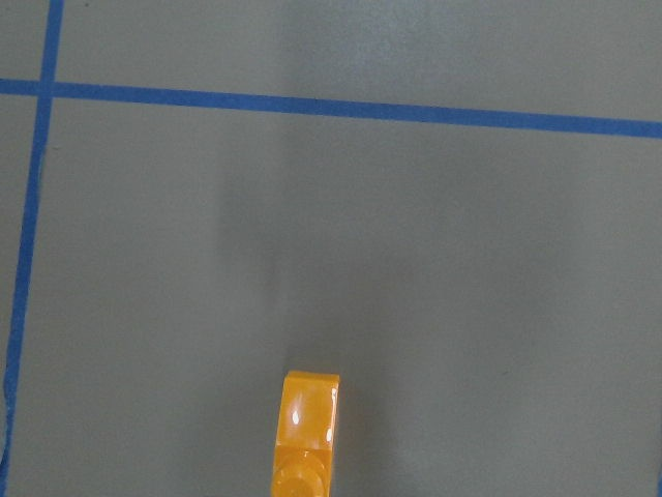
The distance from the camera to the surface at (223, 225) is 30.0cm.
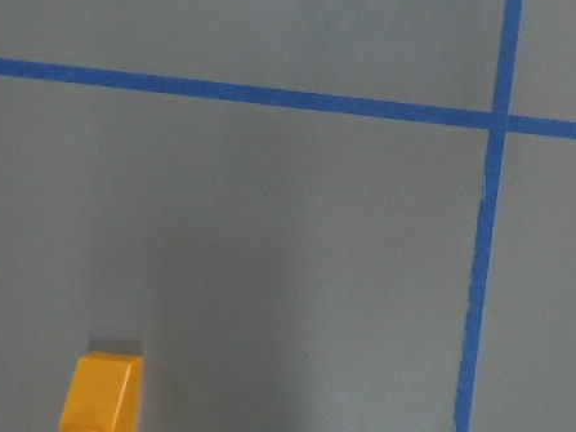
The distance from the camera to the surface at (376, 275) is 35.4cm.
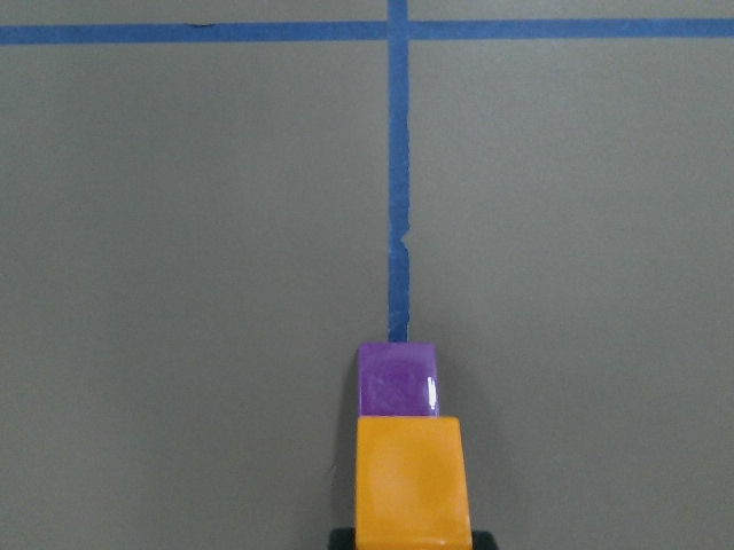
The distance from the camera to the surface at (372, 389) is 20.6cm.
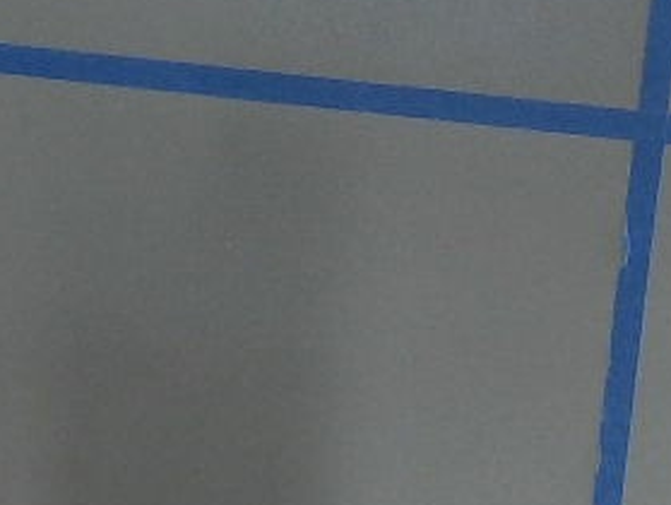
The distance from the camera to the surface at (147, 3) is 38.0cm.
